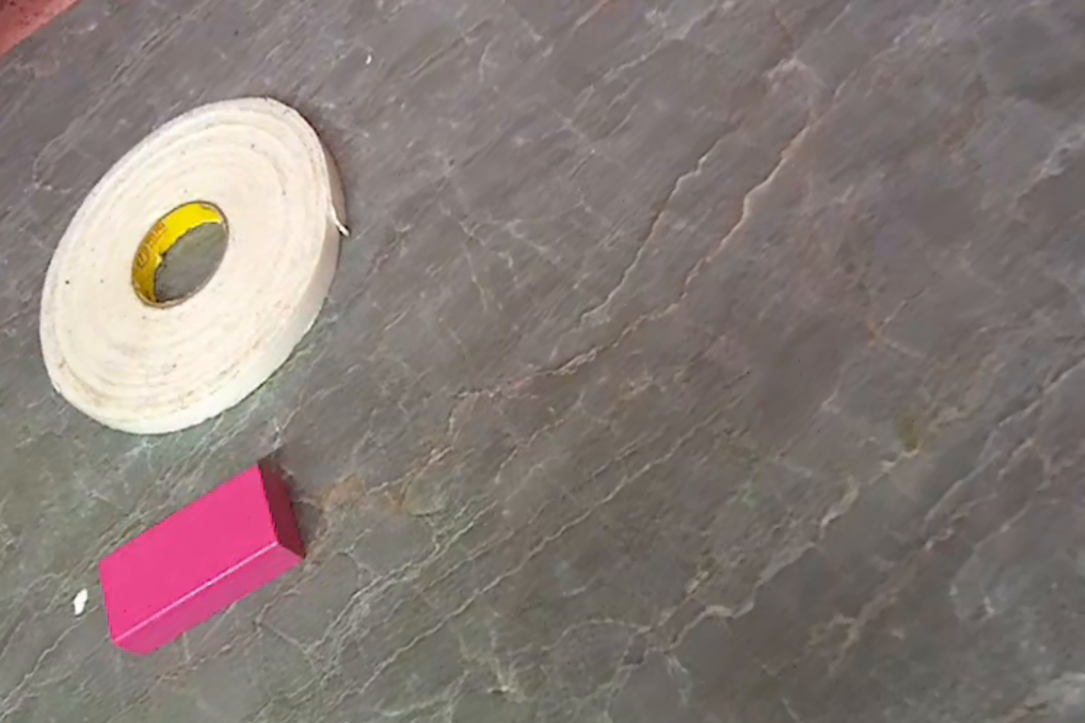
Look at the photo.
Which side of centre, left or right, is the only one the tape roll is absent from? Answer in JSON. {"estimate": "right"}
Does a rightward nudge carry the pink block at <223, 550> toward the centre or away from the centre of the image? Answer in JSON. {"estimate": "toward the centre"}
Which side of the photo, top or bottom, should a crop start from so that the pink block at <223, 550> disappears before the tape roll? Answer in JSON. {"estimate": "bottom"}
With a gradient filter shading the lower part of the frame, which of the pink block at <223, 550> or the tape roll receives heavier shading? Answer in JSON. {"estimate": "the pink block"}
